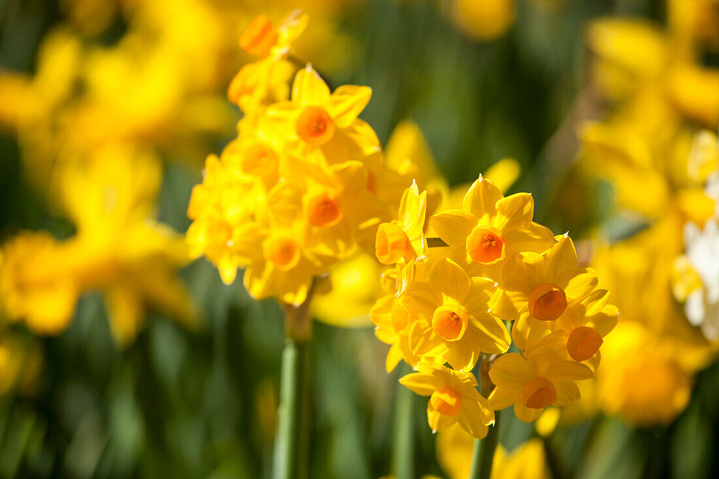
### The daffodil bloom facing camera at (490,229): how wide (millimetres)?
30mm.

### How wide must the gripper open to fit around the daffodil cluster at (290,176) (millimetres)?
62mm.

### Report the longest visible dimension of the daffodil cluster at (290,176). [millimetres]
87mm.

